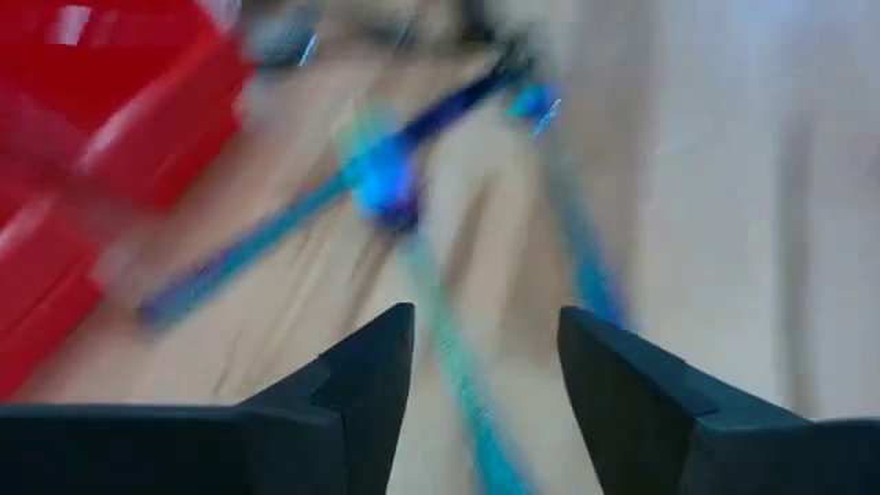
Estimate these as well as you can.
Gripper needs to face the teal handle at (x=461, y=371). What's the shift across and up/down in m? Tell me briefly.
0.004m left and 0.038m down, roughly.
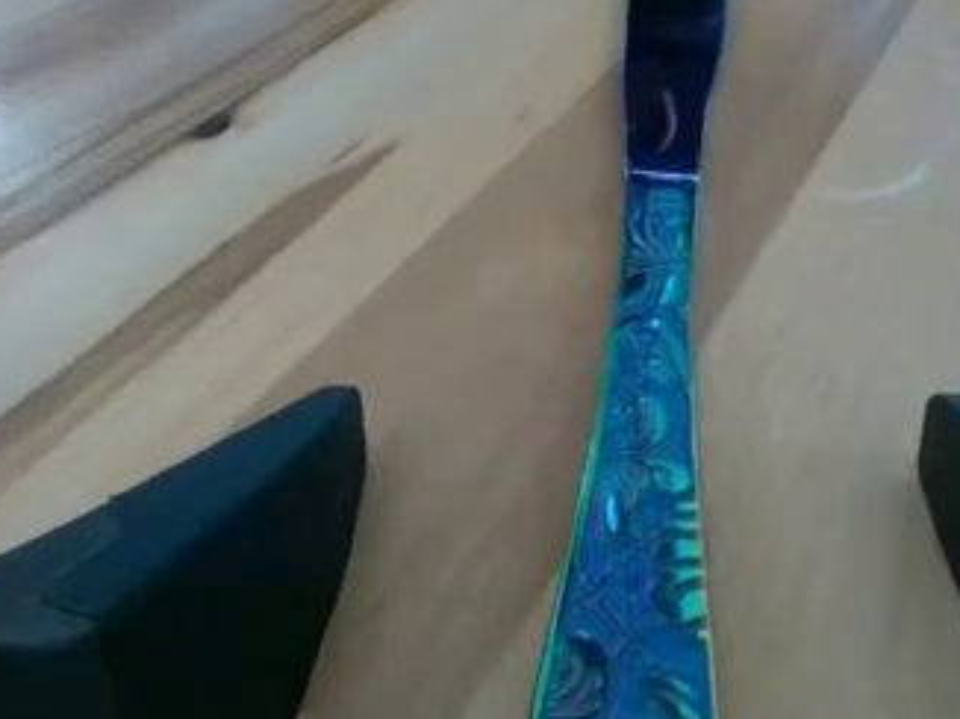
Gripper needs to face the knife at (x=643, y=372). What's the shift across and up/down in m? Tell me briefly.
0.003m right and 0.006m up, roughly.
